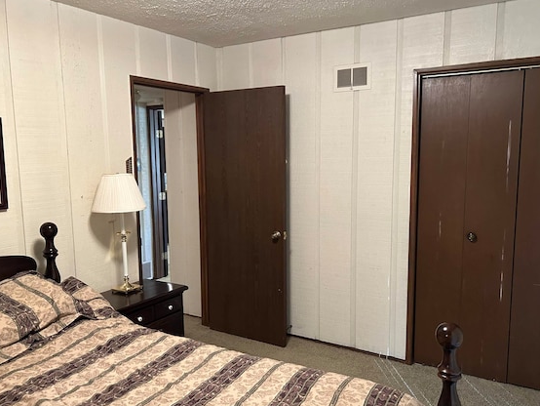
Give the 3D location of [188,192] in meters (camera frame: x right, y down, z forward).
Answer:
(-0.75, -0.09, 4.11)

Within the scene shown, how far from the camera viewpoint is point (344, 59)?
329 cm

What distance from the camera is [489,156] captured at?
9.35 feet

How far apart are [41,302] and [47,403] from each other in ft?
2.36

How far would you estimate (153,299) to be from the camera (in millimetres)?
2728

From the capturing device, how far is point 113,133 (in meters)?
2.99

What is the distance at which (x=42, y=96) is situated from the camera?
102 inches

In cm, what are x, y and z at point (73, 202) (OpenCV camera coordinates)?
(-122, 0, 277)

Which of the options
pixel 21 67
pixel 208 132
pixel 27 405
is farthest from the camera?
pixel 208 132

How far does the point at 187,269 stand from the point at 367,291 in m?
1.77

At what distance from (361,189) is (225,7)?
1.56 m

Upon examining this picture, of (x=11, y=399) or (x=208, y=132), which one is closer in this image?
(x=11, y=399)

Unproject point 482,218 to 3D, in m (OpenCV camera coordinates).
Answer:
(1.40, 0.10, 2.91)

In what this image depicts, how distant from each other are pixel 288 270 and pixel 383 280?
82 centimetres

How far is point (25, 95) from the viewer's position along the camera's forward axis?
8.22 ft

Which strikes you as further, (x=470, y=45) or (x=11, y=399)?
(x=470, y=45)

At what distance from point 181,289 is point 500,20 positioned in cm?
264

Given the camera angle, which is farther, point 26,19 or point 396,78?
point 396,78

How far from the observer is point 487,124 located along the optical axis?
2839 mm

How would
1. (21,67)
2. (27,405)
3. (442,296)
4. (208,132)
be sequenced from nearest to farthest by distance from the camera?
1. (27,405)
2. (21,67)
3. (442,296)
4. (208,132)

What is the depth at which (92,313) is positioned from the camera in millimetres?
2340

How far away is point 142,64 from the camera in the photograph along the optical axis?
125 inches

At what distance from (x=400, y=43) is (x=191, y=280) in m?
2.72
